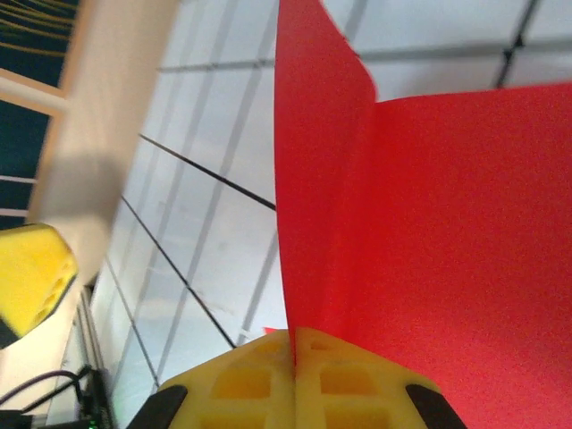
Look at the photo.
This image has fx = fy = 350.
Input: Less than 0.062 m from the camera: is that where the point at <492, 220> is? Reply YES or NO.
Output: NO
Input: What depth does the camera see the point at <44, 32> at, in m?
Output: The point at <44, 32> has a depth from the camera of 0.51 m.
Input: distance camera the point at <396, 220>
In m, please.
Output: From the viewpoint of this photo, the point at <396, 220> is 0.15 m away.
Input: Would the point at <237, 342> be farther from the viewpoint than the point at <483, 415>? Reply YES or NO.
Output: YES
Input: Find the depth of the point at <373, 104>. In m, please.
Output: In camera coordinates, the point at <373, 104> has a depth of 0.16 m.
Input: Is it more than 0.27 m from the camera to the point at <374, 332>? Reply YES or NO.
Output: NO
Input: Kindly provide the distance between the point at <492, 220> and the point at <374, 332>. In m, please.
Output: The point at <374, 332> lies at a distance from the point at <492, 220> of about 0.07 m.
